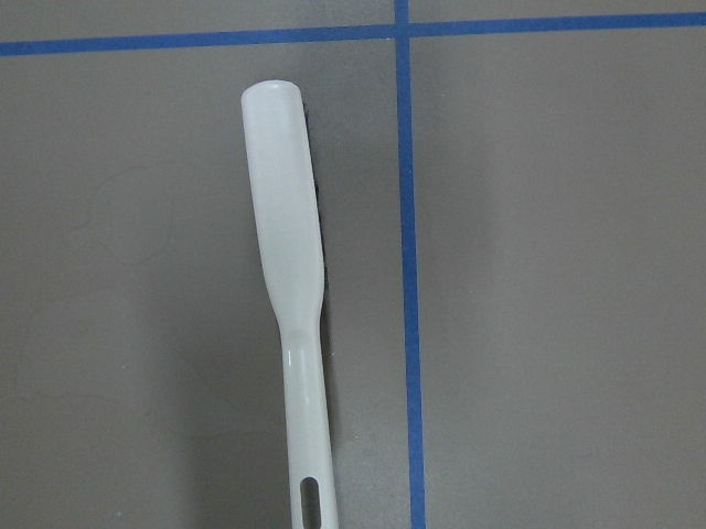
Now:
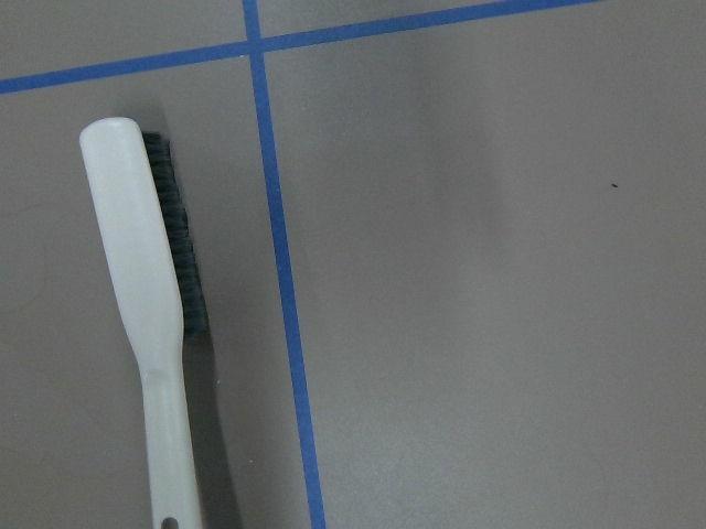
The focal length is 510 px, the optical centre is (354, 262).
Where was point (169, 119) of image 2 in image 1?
[309, 92]
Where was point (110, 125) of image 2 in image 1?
[272, 87]
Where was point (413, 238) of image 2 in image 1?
[539, 233]
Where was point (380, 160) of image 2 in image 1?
[513, 153]
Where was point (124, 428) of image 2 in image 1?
[232, 391]
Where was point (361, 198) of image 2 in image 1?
[491, 189]
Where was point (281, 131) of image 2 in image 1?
[419, 115]
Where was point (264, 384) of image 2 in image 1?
[377, 361]
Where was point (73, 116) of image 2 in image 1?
[214, 79]
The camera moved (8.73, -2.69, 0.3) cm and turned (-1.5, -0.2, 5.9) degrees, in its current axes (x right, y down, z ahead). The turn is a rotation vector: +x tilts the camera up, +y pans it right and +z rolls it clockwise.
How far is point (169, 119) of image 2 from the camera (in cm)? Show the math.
Match in image 1: (309, 92)
Lens distortion: small
With the camera's turn undone = (309, 92) rotated by (1.5, 0.2, -5.9) degrees = (292, 83)
Parallax in x = 292 − 169 = 123 px
Pixels from centre = 292 − 354 = -62 px
Depth = (focal length × move right − pixels from centre × move ahead) / parallax = (510 × 8.73 − (-62) × 0.3) / 123 = (4452.3 − (-18.6)) / 123 = 4470.9 / 123 = 36.3 cm
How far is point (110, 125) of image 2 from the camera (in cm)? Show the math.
Match in image 1: (272, 87)
Lens distortion: small
With the camera's turn undone = (272, 87) rotated by (1.5, 0.2, -5.9) degrees = (255, 81)
Parallax in x = 255 − 110 = 145 px
Pixels from centre = 255 − 354 = -99 px
Depth = (focal length × move right − pixels from centre × move ahead) / parallax = (510 × 8.73 − (-99) × 0.3) / 145 = (4452.3 − (-29.7)) / 145 = 4482 / 145 = 30.9 cm
